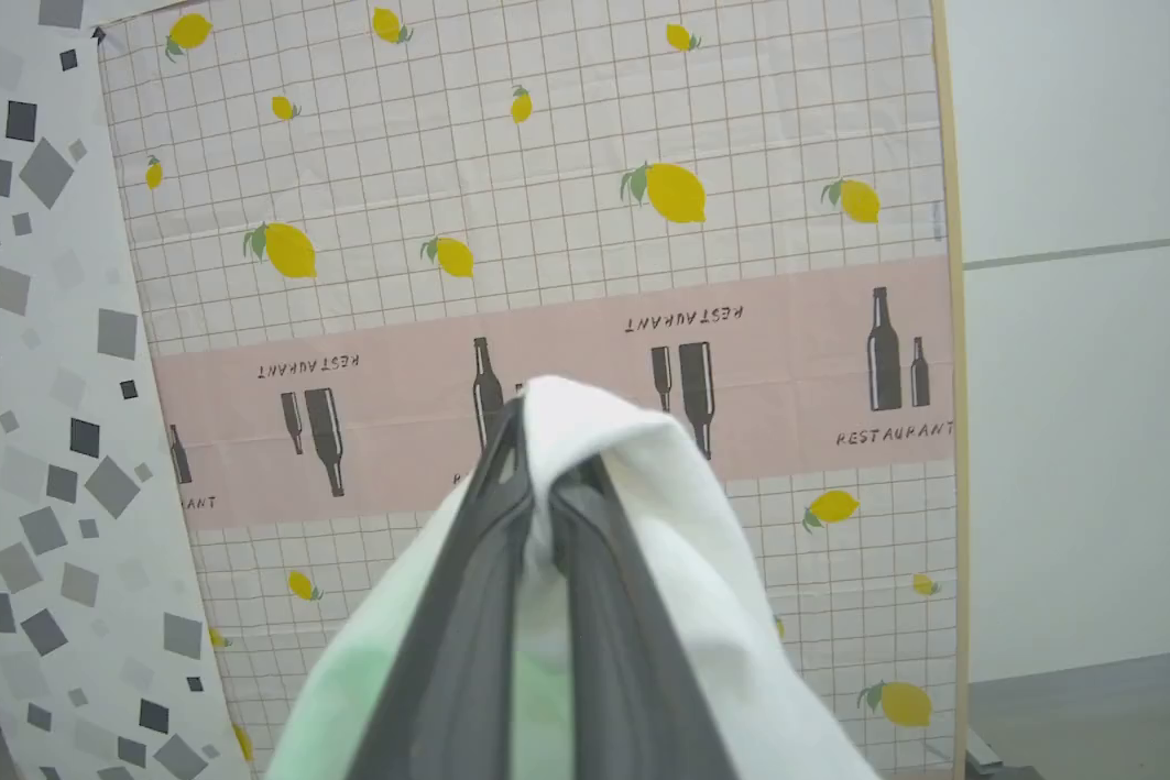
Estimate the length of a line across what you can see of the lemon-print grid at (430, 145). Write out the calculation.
Actual size ≈ 120.4 cm
Edges: (122, 186), (934, 80)
Apparent size = √((934 − 122)² + (186 − 80)²) = 819 px
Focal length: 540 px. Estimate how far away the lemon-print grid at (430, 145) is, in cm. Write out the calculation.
Depth = focal length × actual size ÷ apparent size = 540 × 120.4 ÷ 819 = 79.4 cm
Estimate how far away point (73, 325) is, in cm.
86.3
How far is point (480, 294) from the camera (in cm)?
80.6
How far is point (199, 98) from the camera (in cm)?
80.2
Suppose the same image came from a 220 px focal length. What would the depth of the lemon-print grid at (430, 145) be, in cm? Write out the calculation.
Depth = focal length × actual size ÷ apparent size = 220 × 120.4 ÷ 819 = 32.3 cm
